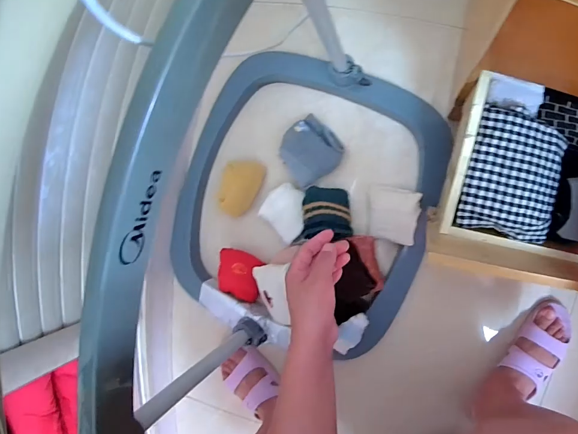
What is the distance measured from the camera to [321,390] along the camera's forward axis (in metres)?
0.35

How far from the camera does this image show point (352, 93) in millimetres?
548

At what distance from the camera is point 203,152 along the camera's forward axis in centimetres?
62.2

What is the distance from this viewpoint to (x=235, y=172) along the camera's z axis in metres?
0.60

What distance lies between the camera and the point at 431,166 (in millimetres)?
520

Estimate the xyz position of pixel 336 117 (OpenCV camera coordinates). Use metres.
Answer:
(0.075, -0.164, 0.594)

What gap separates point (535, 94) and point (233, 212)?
47.8cm

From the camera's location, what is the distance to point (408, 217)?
0.52 meters

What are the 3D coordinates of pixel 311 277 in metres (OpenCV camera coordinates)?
(0.023, 0.065, 0.401)

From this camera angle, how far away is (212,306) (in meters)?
0.62

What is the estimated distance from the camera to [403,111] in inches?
20.69

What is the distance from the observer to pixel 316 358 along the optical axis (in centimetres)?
36.1

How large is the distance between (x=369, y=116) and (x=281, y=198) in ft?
0.63

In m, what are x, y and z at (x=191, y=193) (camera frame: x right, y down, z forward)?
(-0.173, -0.040, 0.632)
